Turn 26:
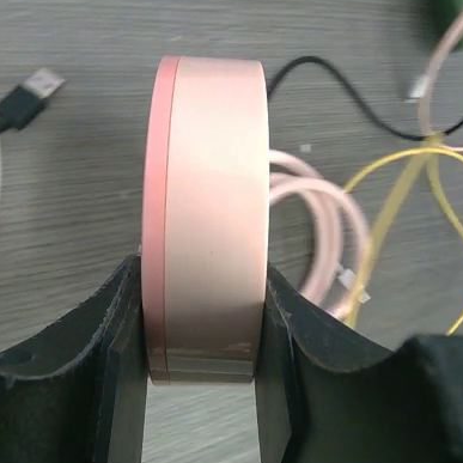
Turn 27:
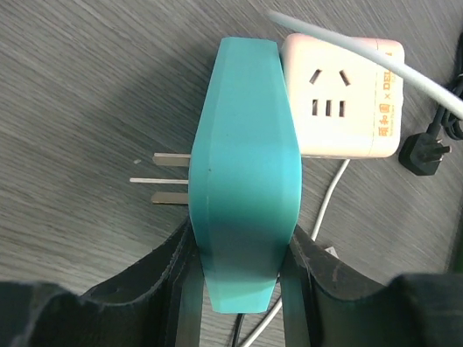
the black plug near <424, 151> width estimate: 0.039 m
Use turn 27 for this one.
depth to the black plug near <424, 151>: 0.323 m
